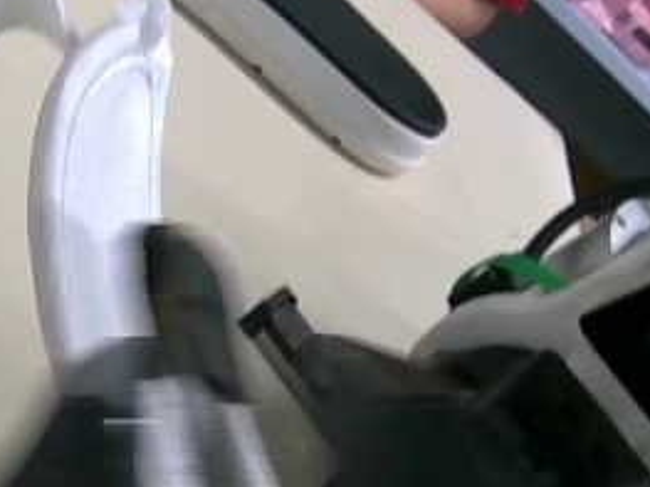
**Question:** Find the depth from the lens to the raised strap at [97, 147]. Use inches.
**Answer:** 4.6 inches

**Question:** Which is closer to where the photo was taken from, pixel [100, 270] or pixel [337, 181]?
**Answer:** pixel [100, 270]

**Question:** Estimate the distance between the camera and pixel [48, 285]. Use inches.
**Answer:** 4.0 inches

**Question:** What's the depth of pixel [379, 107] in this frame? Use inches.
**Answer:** 16.6 inches

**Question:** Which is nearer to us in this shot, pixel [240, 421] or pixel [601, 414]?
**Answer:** pixel [240, 421]

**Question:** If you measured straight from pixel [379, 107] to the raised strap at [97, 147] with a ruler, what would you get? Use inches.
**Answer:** 12.3 inches

